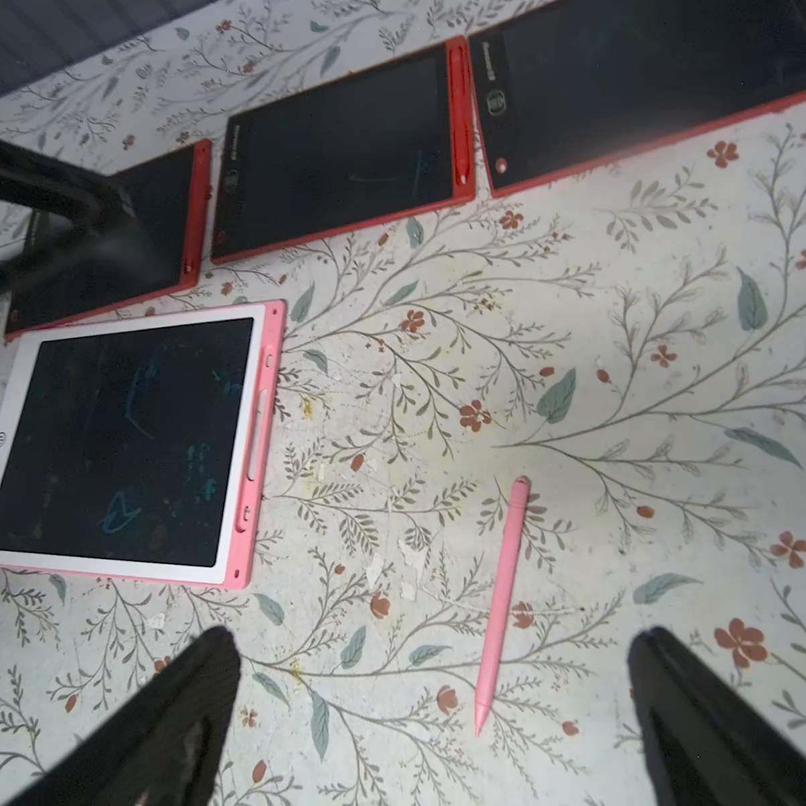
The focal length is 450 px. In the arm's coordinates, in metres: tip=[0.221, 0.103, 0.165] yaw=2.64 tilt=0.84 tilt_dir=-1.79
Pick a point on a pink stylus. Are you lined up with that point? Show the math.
Pink stylus: at (499, 611)
Going straight down, the gripper lands at: (533, 600)
Gap right in the picture ≈ -0.019 m
Gap up in the picture ≈ -0.006 m
Picture right, in the arm's axes = (cos(yaw), sin(yaw)) = (cos(2.64), sin(2.64)) = (-0.877, 0.481)
Picture up, in the arm's axes = (-sin(yaw), cos(yaw)) = (-0.481, -0.877)
Move = gap right * picture right + gap up * picture up = -0.019 * (-0.877, 0.481) + (-0.006) * (-0.481, -0.877) = (0.020, -0.004) m
Target = tip + move = (0.221, 0.103) + (0.020, -0.004) = (0.241, 0.099) m
Distance to move = sqrt(0.020^2 + (-0.004)^2) = 0.02040 m
Lined up (within 0.02 m)? 0.02040 >= 0.02, so no
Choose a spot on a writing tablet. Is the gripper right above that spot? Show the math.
Writing tablet: at (602, 79)
Going straight down, the gripper lands at: (533, 600)
Gap right in the picture ≈ 0.064 m
Gap up in the picture ≈ 0.301 m
Picture right, in the arm's axes = (cos(yaw), sin(yaw)) = (cos(2.64), sin(2.64)) = (-0.877, 0.481)
Picture up, in the arm's axes = (-sin(yaw), cos(yaw)) = (-0.481, -0.877)
Move = gap right * picture right + gap up * picture up = 0.064 * (-0.877, 0.481) + 0.301 * (-0.481, -0.877) = (-0.201, -0.233) m
Target = tip + move = (0.221, 0.103) + (-0.201, -0.233) = (0.020, -0.130) m
Distance to move = sqrt((-0.201)^2 + (-0.233)^2) = 0.308 m
Lined up (within 0.02 m)? 0.308 >= 0.02, so no
